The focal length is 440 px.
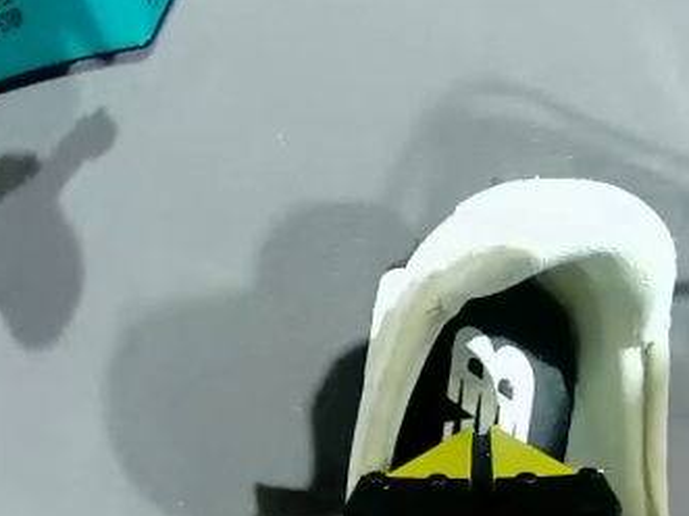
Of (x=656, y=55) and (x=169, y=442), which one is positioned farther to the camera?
(x=656, y=55)

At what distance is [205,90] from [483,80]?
0.15 m

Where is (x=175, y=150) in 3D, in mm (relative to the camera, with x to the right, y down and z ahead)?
(-90, -53, 212)

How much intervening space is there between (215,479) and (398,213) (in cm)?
14.5

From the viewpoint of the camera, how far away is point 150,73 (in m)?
0.23

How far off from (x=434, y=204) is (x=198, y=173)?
115 mm

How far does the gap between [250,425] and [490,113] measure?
0.594 ft

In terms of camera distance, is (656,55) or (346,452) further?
(656,55)

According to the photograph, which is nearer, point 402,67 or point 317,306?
point 317,306

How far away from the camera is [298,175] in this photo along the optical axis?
0.20 meters

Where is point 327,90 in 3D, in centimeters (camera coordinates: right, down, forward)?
(-1.2, -8.2, 21.1)

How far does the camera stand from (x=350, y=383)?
0.18m

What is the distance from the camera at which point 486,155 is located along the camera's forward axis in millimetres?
194

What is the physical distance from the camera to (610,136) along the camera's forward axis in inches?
7.51

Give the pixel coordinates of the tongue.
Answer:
(488, 388)

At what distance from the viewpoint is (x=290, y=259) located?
0.19m

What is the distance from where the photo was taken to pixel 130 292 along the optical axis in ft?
0.65

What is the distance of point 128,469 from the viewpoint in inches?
7.08
